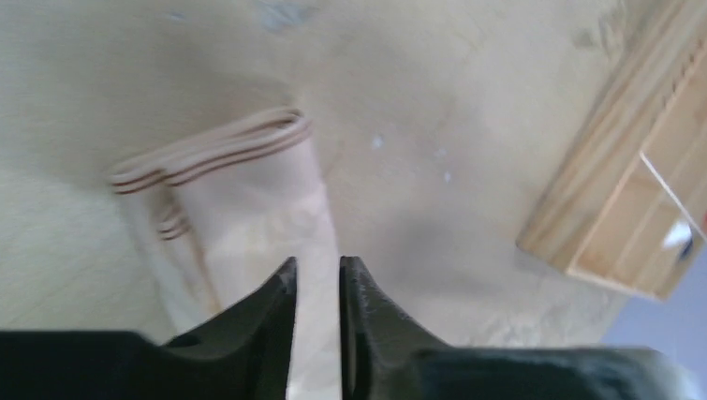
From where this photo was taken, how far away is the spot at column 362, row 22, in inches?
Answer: 7in.
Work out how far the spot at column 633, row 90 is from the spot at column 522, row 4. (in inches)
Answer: 6in.
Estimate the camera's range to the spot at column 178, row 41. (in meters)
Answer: 0.15m.
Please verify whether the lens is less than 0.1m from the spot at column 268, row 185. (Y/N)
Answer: N.
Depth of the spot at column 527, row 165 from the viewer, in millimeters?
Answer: 327mm.
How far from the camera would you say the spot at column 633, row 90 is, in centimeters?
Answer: 33cm.
